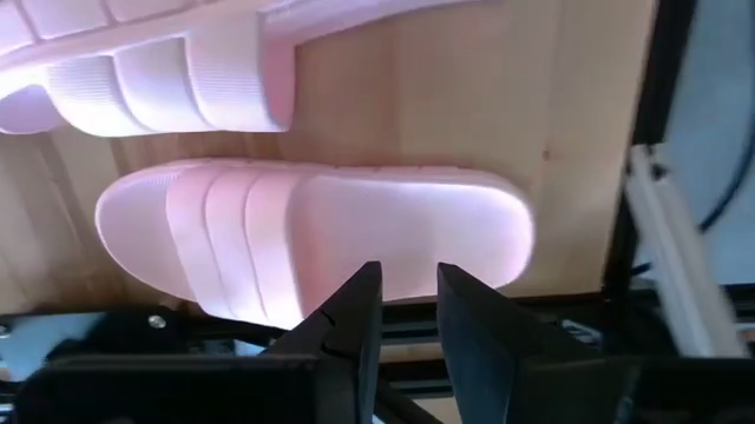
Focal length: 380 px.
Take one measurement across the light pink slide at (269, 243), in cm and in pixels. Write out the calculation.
Actual size ≈ 25.9 cm
Opposite edges: (102, 237), (530, 253)
Apparent size = √((530 − 102)² + (253 − 237)²) = 428 px
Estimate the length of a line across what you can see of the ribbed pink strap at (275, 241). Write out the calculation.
Actual size ≈ 8.4 cm
Opposite edges: (273, 324), (277, 171)
Apparent size = √((277 − 273)² + (324 − 171)²) = 153 px
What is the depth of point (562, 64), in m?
0.22
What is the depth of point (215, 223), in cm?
19.1
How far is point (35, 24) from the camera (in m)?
0.16
